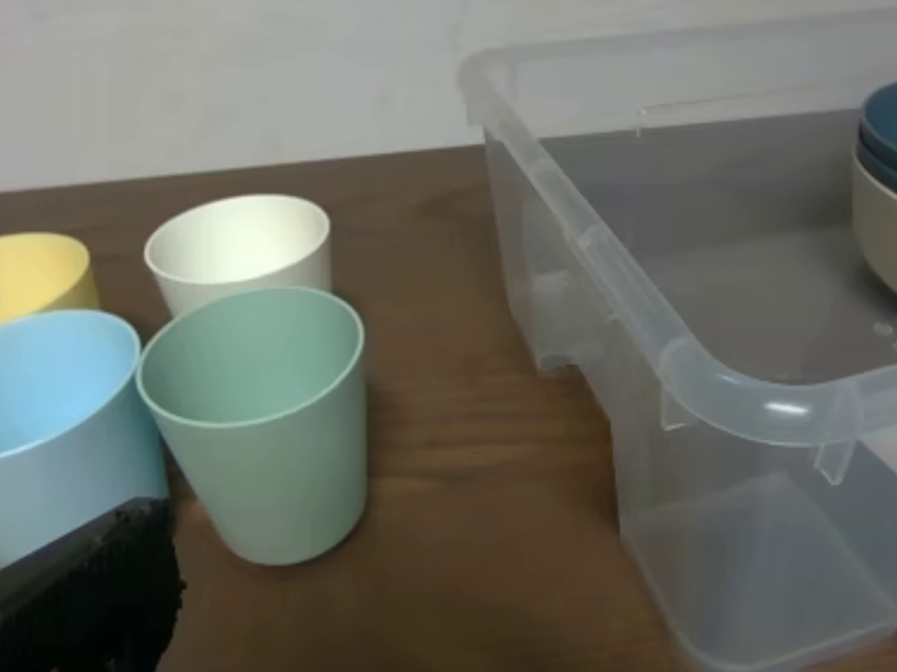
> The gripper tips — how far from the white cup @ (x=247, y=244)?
~30.3 centimeters
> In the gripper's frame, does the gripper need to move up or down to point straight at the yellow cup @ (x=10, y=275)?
down
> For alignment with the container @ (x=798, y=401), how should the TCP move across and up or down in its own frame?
5.8 centimeters to the right, 2.6 centimeters down
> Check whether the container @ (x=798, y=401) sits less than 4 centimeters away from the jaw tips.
no
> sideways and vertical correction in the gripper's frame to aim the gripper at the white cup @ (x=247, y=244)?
13.3 centimeters to the left, 8.1 centimeters down
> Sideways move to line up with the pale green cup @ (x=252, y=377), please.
11.1 centimeters to the left
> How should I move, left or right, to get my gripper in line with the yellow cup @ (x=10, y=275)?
left
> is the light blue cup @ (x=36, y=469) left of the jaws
yes
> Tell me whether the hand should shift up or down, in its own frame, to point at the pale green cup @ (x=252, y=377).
down
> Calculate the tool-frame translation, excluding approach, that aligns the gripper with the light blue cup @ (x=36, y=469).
15.2 centimeters to the left, 8.9 centimeters down
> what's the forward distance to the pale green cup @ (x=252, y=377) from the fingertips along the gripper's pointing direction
~18.7 centimeters
